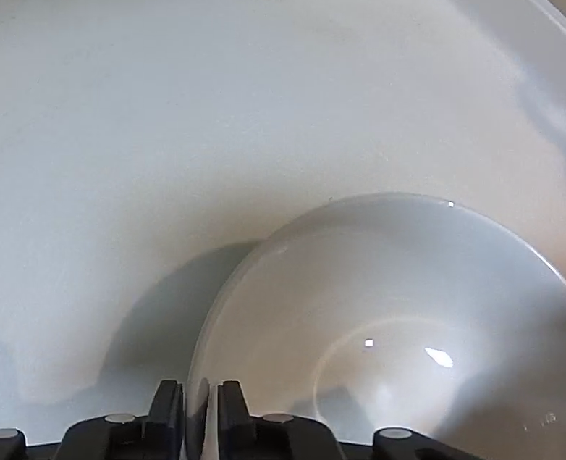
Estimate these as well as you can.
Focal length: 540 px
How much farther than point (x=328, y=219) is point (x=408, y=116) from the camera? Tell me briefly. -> Roughly 15.0 centimetres farther from the camera.
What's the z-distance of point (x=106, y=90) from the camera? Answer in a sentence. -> I'd say 28.5 centimetres.
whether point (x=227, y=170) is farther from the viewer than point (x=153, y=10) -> No.
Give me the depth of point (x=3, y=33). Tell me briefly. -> Roughly 29.7 centimetres from the viewpoint.
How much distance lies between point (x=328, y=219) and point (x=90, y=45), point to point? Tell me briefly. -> About 21.3 centimetres.
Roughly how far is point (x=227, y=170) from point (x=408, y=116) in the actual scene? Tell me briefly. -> Roughly 12.6 centimetres.
